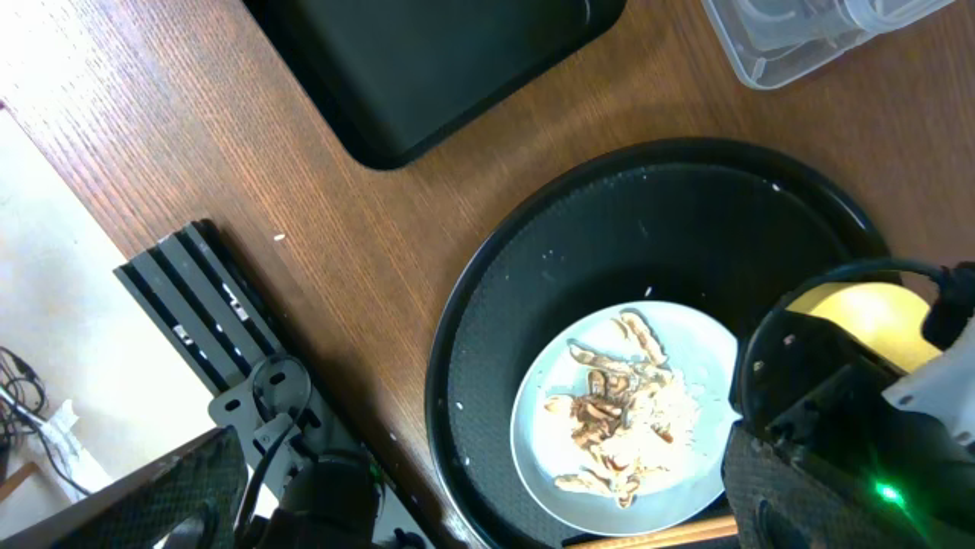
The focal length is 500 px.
Is the fingertip distance to the bowl @ (698, 342) shorter than 700 mm?
yes

